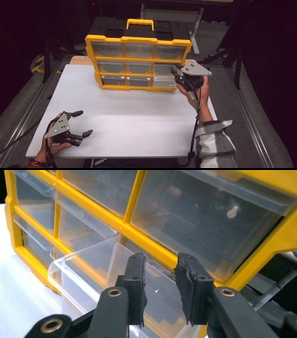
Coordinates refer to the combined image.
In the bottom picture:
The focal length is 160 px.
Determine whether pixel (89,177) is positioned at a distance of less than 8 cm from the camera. No.
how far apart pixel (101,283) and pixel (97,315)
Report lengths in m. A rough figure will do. 0.18 m.
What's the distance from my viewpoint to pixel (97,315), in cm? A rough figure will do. 6 cm.
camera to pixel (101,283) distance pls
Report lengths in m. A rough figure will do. 0.23 m.
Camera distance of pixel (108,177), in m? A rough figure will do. 0.18 m.
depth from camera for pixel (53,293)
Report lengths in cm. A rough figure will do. 32 cm.
